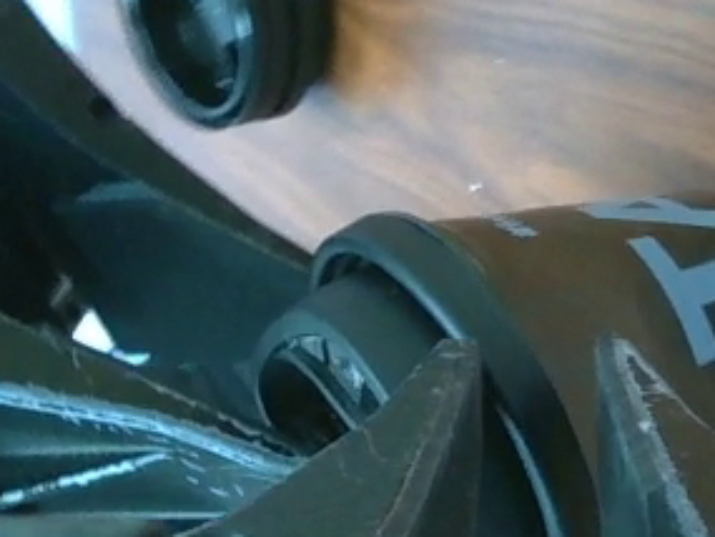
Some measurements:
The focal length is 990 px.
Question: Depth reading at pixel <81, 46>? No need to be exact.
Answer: The depth is 72 cm.

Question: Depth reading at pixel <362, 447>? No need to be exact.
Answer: The depth is 10 cm.

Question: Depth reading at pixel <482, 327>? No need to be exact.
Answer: The depth is 15 cm.

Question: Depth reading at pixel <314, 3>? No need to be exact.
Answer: The depth is 37 cm.

